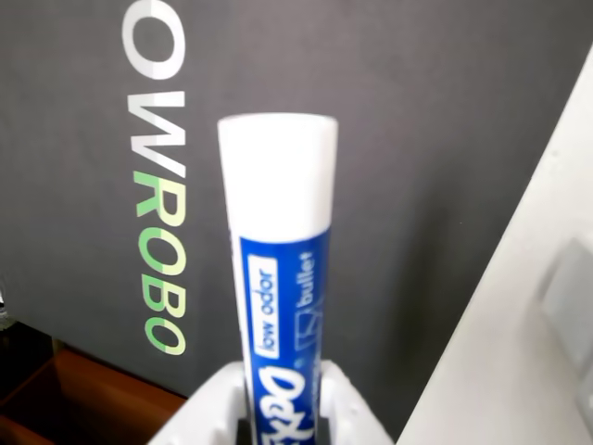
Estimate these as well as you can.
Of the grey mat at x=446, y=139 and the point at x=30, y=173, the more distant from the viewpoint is the point at x=30, y=173.
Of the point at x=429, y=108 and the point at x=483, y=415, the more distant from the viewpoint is the point at x=483, y=415.
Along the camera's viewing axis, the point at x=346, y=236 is 18.4 centimeters out.
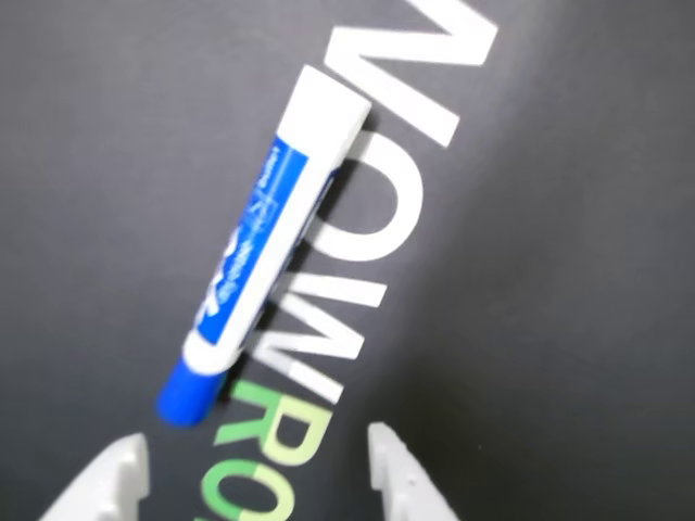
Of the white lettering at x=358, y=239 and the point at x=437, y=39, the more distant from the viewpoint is the white lettering at x=358, y=239.
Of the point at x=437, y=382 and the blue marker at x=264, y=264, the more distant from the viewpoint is the point at x=437, y=382.
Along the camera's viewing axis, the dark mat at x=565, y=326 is 11.8 centimeters out.
